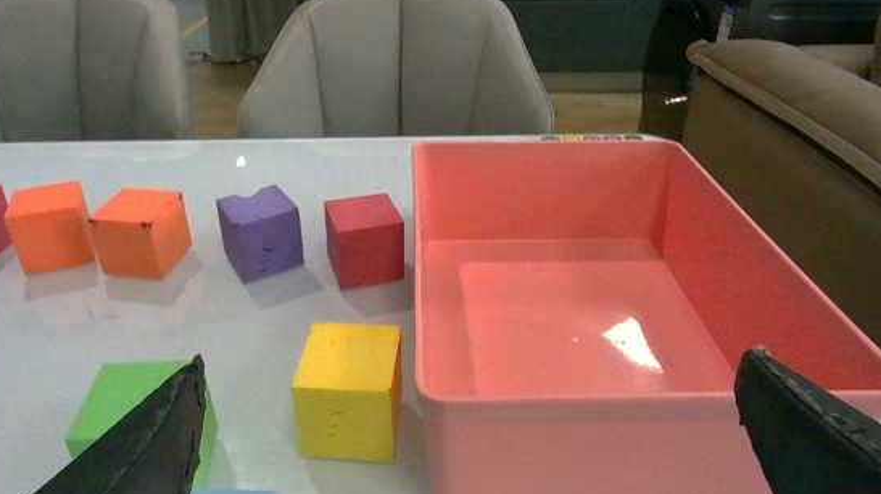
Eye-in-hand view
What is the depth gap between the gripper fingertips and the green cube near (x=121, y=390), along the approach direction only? Approximately 7.9in
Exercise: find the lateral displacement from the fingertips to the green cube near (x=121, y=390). Left 6.6in
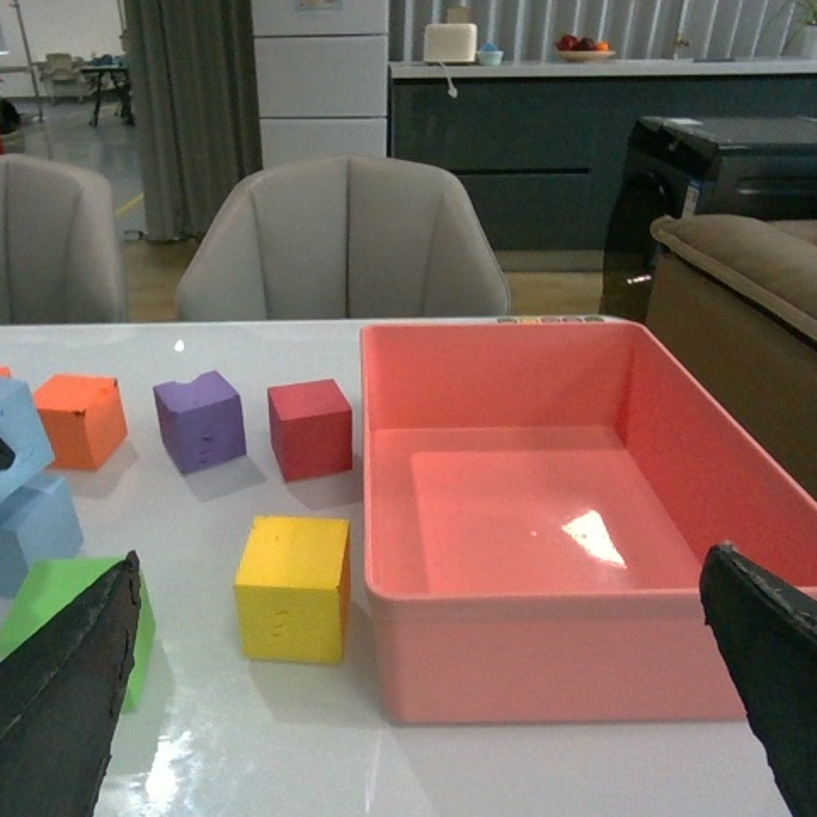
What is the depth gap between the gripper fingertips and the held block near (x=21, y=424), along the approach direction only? Approximately 11.2in
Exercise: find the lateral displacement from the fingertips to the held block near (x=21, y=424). Left 8.1in
